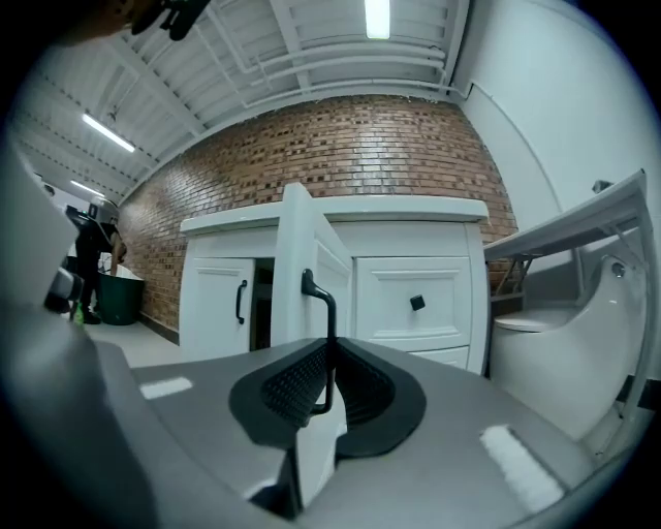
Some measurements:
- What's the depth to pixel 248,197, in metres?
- It's about 1.072 m away.
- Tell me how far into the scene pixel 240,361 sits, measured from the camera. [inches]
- Estimated at 2.3 in.
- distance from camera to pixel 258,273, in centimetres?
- It's 41.9 cm away.
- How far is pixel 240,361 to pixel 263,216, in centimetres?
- Straight line: 39.9 cm.
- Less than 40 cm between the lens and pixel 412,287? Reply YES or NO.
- YES
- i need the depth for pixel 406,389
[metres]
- About 0.046 m from the camera.
